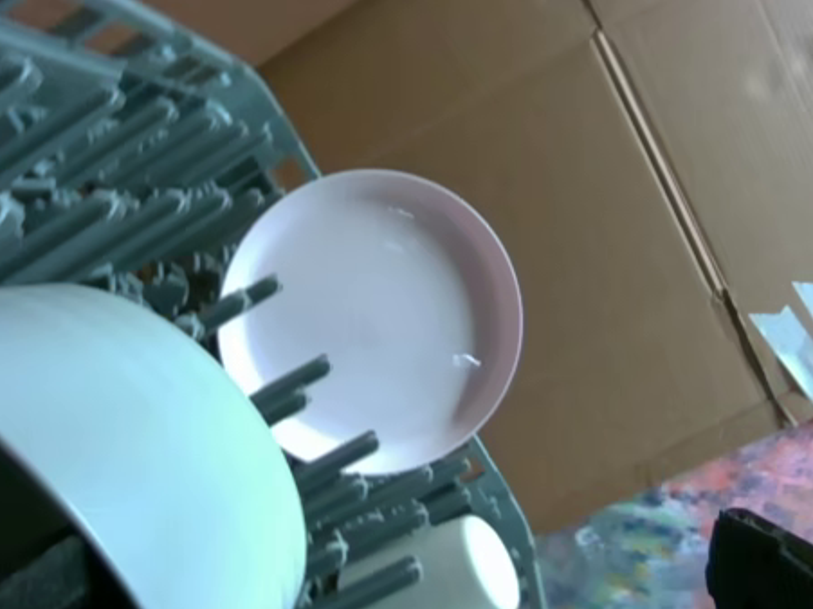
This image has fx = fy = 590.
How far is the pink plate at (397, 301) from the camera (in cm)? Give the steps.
Physical size ≈ 18.5 cm
Edge pixels: (287, 197), (460, 443)
Size in pixels = √((460 − 287)² + (443 − 197)²) = 301 px
Distance = focal length × physical size / size in pixels = 590 × 18.5 / 301 = 36.3 cm
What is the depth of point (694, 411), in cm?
82.3
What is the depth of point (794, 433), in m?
0.826
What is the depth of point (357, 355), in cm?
37.0
